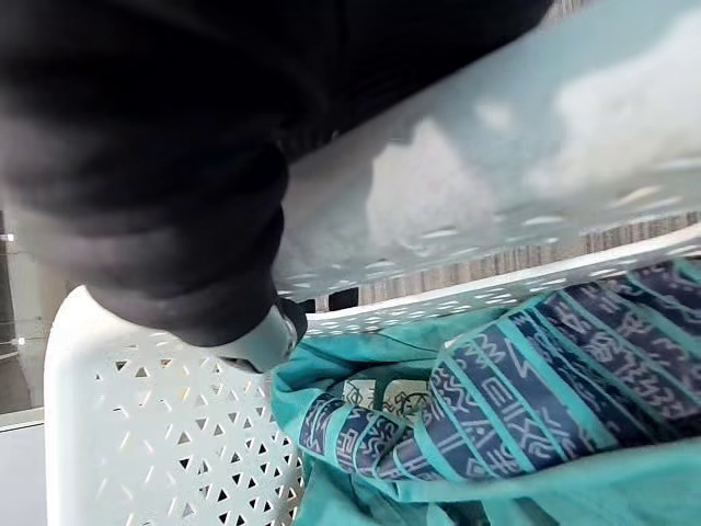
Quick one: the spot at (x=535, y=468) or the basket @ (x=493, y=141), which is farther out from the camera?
the spot at (x=535, y=468)
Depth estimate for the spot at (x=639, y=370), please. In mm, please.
113 mm
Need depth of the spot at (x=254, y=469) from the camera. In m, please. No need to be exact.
0.19 m
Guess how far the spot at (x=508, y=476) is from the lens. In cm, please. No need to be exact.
12 cm
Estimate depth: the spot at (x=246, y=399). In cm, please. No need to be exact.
19 cm
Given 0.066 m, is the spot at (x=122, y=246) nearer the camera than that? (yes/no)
yes
